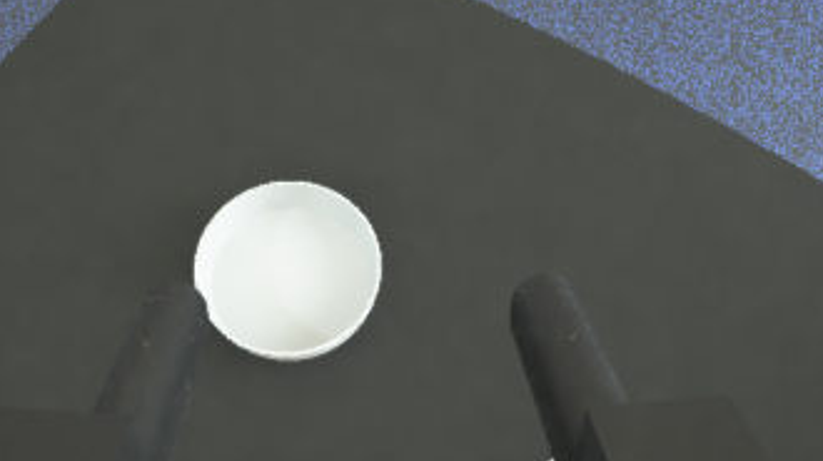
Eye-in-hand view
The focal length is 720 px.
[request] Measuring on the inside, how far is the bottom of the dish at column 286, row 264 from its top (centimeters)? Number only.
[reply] 3
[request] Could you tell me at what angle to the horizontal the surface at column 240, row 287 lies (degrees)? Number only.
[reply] 0
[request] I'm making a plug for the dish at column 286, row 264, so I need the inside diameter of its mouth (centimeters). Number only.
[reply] 13
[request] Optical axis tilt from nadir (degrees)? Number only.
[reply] 25
